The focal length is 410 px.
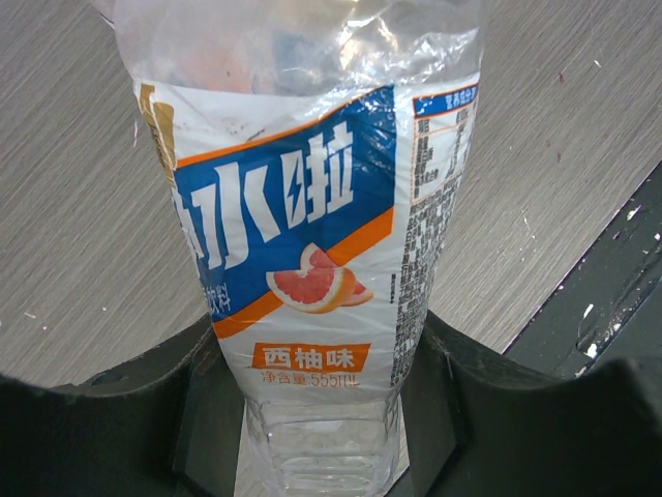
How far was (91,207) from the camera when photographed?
1.179ft

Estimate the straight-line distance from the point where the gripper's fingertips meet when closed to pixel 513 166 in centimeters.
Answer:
27.6

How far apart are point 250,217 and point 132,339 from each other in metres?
0.333

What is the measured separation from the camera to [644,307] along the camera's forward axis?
0.340 metres

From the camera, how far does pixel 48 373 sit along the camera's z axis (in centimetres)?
34.9

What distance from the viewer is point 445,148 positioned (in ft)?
0.212

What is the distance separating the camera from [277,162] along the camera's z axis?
2.49 inches

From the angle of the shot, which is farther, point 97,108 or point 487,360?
point 97,108

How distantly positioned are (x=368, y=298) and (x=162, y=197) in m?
0.326

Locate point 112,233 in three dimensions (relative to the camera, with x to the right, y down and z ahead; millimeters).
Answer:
(-195, -15, 357)

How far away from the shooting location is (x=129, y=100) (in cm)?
36.6

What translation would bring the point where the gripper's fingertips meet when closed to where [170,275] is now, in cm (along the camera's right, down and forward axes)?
(-13.8, 0.4, 20.4)

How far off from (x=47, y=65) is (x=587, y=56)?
1.611 feet

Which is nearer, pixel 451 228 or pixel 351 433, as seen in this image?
pixel 351 433

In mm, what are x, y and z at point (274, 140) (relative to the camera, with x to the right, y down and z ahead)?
(-9, -17, 61)

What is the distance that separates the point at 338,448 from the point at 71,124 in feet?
1.260

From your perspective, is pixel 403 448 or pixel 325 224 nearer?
pixel 325 224

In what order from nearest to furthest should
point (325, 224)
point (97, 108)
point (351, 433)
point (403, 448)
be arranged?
point (325, 224), point (351, 433), point (403, 448), point (97, 108)

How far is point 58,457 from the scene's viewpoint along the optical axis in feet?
0.155

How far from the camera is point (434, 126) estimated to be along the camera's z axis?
0.062m

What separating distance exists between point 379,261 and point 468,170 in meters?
0.311

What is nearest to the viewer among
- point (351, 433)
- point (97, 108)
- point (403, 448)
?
point (351, 433)

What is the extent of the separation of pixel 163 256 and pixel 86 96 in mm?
165

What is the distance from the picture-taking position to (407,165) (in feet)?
0.207

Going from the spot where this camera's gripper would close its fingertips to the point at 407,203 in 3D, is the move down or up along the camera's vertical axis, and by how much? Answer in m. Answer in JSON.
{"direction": "up", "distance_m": 0.026}

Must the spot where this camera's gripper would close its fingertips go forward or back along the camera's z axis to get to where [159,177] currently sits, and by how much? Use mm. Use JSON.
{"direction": "forward", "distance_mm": 211}

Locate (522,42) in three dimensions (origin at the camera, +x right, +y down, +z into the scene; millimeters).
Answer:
(172, -187, 362)
